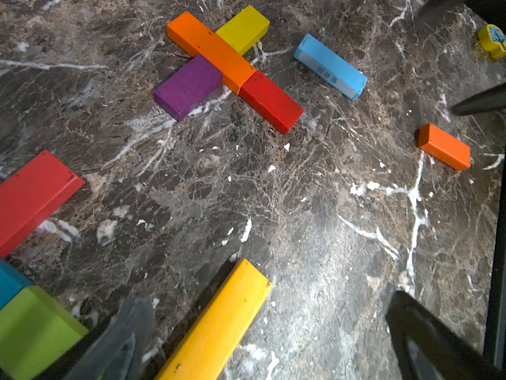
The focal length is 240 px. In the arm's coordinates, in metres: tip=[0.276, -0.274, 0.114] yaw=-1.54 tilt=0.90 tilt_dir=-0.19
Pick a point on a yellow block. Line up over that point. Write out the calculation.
Yellow block: at (192, 368)
Where the gripper would land: (232, 290)
Error right in the image: about -0.023 m
Error up in the image: about -0.041 m
Image right, in the arm's axes = (cos(yaw), sin(yaw)) = (cos(-1.54), sin(-1.54)) = (0.031, -1.000)
Image up, in the arm's axes = (-sin(yaw), cos(yaw)) = (1.000, 0.031)
Move = error right * image right + error up * image up = -0.023 * (0.031, -1.000) + (-0.041) * (1.000, 0.031) = (-0.042, 0.022) m
New position = tip + move = (0.276, -0.274) + (-0.042, 0.022) = (0.234, -0.252) m
Distance to move = sqrt((-0.042)^2 + 0.022^2) = 0.047 m
Lined up before the move (within 0.02 m)? 0.047 >= 0.02, so no
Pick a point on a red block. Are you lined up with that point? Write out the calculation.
Red block: at (3, 218)
Where the gripper would land: (232, 290)
Error right in the image: about -0.144 m
Error up in the image: about 0.038 m
Image right, in the arm's axes = (cos(yaw), sin(yaw)) = (cos(-1.54), sin(-1.54)) = (0.031, -1.000)
Image up, in the arm's axes = (-sin(yaw), cos(yaw)) = (1.000, 0.031)
Move = error right * image right + error up * image up = -0.144 * (0.031, -1.000) + 0.038 * (1.000, 0.031) = (0.034, 0.145) m
New position = tip + move = (0.276, -0.274) + (0.034, 0.145) = (0.310, -0.129) m
Distance to move = sqrt(0.034^2 + 0.145^2) = 0.149 m
Lined up (within 0.02 m)? 0.149 >= 0.02, so no
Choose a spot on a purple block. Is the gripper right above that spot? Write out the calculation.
Purple block: at (192, 83)
Where the gripper would land: (232, 290)
Error right in the image: about -0.044 m
Error up in the image: about 0.156 m
Image right, in the arm's axes = (cos(yaw), sin(yaw)) = (cos(-1.54), sin(-1.54)) = (0.031, -1.000)
Image up, in the arm's axes = (-sin(yaw), cos(yaw)) = (1.000, 0.031)
Move = error right * image right + error up * image up = -0.044 * (0.031, -1.000) + 0.156 * (1.000, 0.031) = (0.155, 0.049) m
New position = tip + move = (0.276, -0.274) + (0.155, 0.049) = (0.431, -0.225) m
Distance to move = sqrt(0.155^2 + 0.049^2) = 0.163 m
Lined up (within 0.02 m)? 0.163 >= 0.02, so no
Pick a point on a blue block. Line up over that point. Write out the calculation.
Blue block: at (315, 55)
Where the gripper would land: (232, 290)
Error right in the image: about 0.081 m
Error up in the image: about 0.222 m
Image right, in the arm's axes = (cos(yaw), sin(yaw)) = (cos(-1.54), sin(-1.54)) = (0.031, -1.000)
Image up, in the arm's axes = (-sin(yaw), cos(yaw)) = (1.000, 0.031)
Move = error right * image right + error up * image up = 0.081 * (0.031, -1.000) + 0.222 * (1.000, 0.031) = (0.225, -0.074) m
New position = tip + move = (0.276, -0.274) + (0.225, -0.074) = (0.501, -0.348) m
Distance to move = sqrt(0.225^2 + (-0.074)^2) = 0.237 m
Lined up before the move (within 0.02 m)? 0.237 >= 0.02, so no
